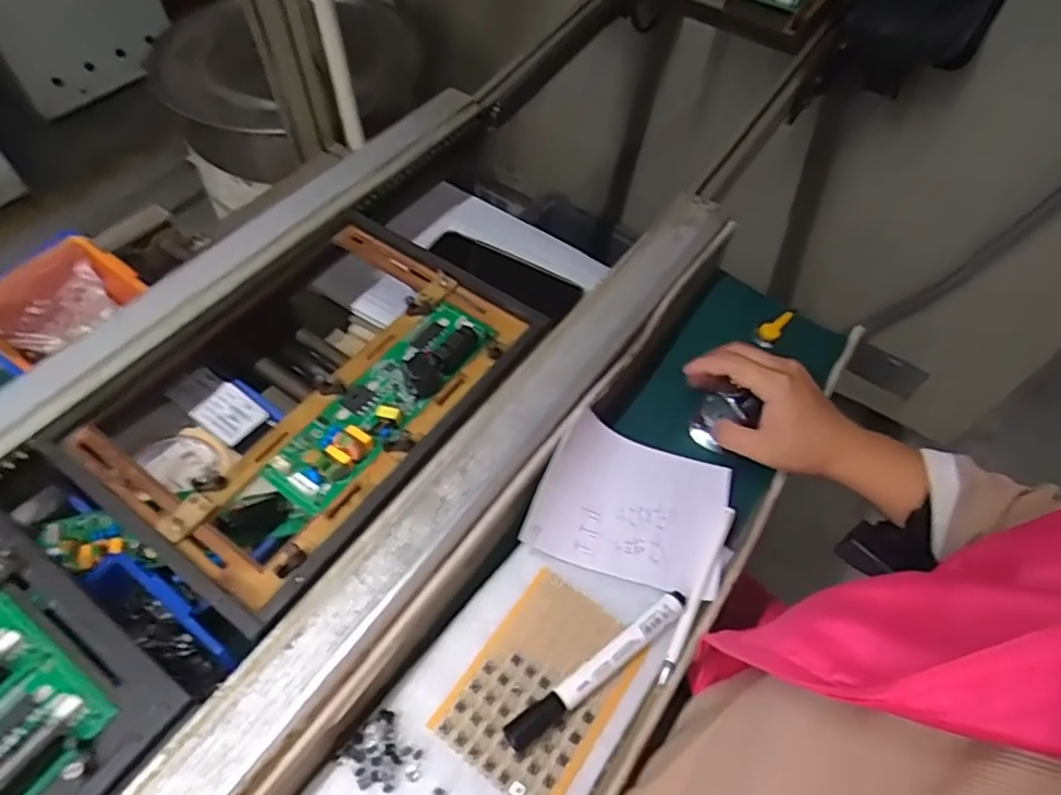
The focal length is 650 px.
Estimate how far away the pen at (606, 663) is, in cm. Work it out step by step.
Edges: (507, 744), (685, 599)
True span across the view ≈ 14.0 cm
Span in pixels = √((685 - 507)² + (744 - 599)²) = 230 px
Distance = focal length · true span / span in pixels = 650 · 14.0 / 230 = 39.6 cm
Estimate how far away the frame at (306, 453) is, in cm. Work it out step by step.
Edges: (418, 248), (140, 543)
True span across the view ≈ 29.5 cm
Span in pixels = √((418 - 140)² + (543 - 248)²) = 405 px
Distance = focal length · true span / span in pixels = 650 · 29.5 / 405 = 47.3 cm
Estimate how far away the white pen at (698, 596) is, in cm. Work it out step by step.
Edges: (733, 509), (665, 684)
True span across the view ≈ 12.5 cm
Span in pixels = √((733 - 665)² + (684 - 509)²) = 188 px
Distance = focal length · true span / span in pixels = 650 · 12.5 / 188 = 43.2 cm
